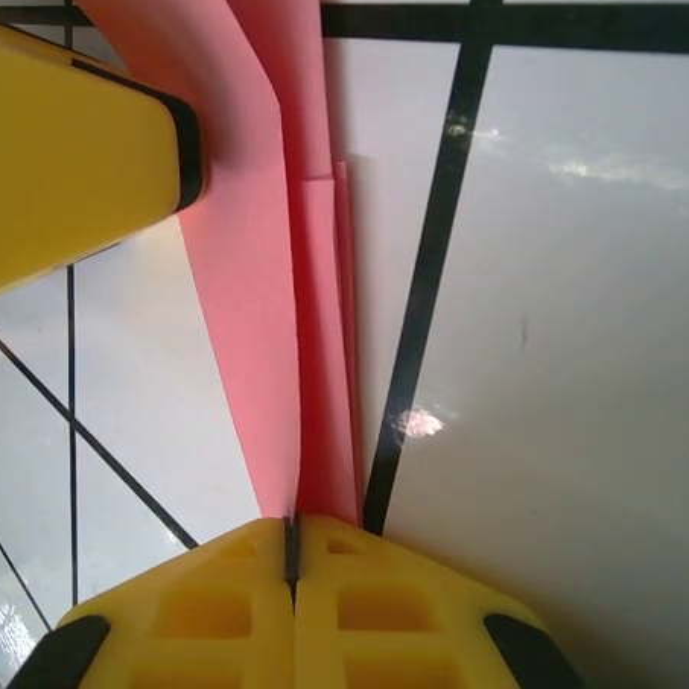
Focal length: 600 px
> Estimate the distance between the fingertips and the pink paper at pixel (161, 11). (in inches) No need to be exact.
Approx. 3 inches
